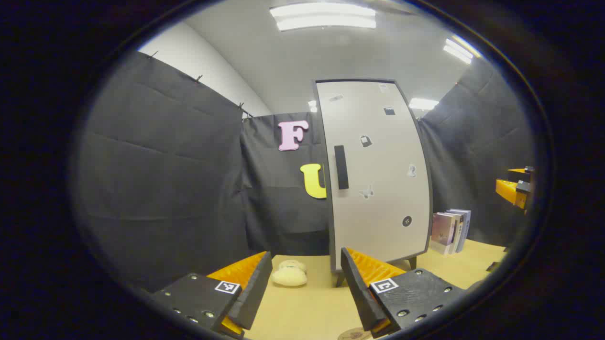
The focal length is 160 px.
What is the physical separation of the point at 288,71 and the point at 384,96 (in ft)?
7.825

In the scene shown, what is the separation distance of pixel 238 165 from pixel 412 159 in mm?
1241

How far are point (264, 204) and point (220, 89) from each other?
1702mm

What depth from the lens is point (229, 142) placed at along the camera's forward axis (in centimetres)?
118.3

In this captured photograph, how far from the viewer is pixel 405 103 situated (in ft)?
1.568

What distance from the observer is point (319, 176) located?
1245mm

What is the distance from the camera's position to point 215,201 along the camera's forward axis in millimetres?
883

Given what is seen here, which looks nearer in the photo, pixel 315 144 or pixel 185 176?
pixel 185 176

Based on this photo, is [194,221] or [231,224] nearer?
[194,221]

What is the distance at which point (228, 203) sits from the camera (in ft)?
3.271

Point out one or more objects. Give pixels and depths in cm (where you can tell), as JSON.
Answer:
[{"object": "dark handle", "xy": [341, 167], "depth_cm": 44.1}, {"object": "cream plush toy", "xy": [289, 274], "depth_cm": 47.9}, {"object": "round coaster", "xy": [354, 335]}, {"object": "tall pale cabinet", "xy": [376, 174], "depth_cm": 43.5}]

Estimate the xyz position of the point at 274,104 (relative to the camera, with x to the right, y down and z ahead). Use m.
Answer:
(-0.657, -1.747, 3.242)

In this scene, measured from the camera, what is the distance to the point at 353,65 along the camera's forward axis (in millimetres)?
1942

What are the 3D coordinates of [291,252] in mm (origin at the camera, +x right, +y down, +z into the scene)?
(-82, 711, 1006)

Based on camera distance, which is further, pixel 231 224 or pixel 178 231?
pixel 231 224

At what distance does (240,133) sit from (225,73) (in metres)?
1.296

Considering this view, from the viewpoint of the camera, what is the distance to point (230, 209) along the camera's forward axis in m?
1.001

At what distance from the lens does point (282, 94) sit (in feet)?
9.492
